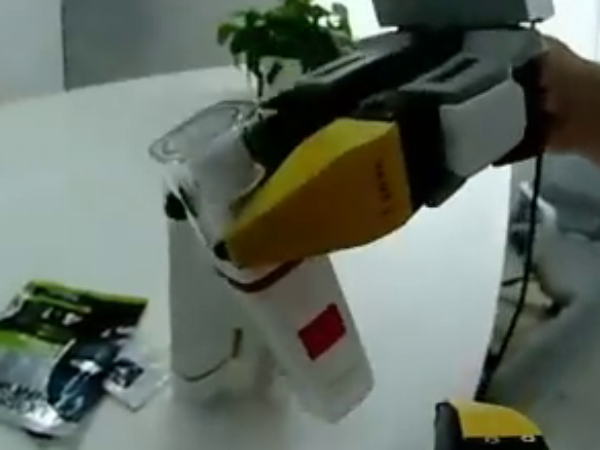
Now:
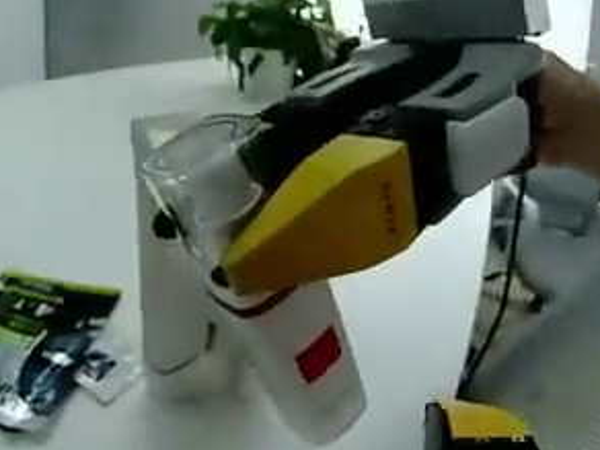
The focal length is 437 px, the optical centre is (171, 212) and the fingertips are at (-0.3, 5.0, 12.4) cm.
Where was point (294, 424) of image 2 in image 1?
[309, 408]
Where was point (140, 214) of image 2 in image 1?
[166, 218]
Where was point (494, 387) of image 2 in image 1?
[513, 391]
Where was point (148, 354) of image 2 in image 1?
[176, 361]
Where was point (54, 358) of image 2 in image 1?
[82, 366]
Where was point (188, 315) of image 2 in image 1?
[215, 322]
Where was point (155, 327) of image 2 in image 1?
[181, 333]
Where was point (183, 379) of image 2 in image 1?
[210, 384]
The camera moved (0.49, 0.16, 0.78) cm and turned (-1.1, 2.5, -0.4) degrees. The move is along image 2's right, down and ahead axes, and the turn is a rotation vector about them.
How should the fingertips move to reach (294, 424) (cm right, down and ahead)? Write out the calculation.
Match in image 1: (309, 408)
Lens distortion: too large to triangulate
Depth by eye ≈ 13.3 cm
Right of the camera ≈ 4.2 cm
Down from the camera ≈ 7.3 cm
From the fingertips = (right, down, depth) - fingertips = (4.2, 7.3, 13.3) - (-0.3, 5.0, 12.4) = (4.5, 2.3, 0.9) cm
Would the fingertips close on that exact spot? no
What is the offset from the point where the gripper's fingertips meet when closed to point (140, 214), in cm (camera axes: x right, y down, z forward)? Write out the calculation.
Match in image 1: (166, 218)
Lens distortion: small
Corrected for the turn = (166, 218) rotated by (1.1, -2.5, 0.4) degrees = (147, 210)
Shift in x = 147 - 140 = 7 px, too small to triangulate
Depth by eye ≈ 20.5 cm
Right of the camera = (x - centre x) × depth / focal length = (140 - 171) × 20.5 / 437 = -1.5 cm
Down from the camera = (y - centre y) × depth / focal length = (214 - 212) × 20.5 / 437 = 0.1 cm
From the fingertips = (right, down, depth) - fingertips = (-1.5, 0.1, 20.5) - (-0.3, 5.0, 12.4) = (-1.2, -4.9, 8.1) cm
Would the fingertips close on that exact spot? no
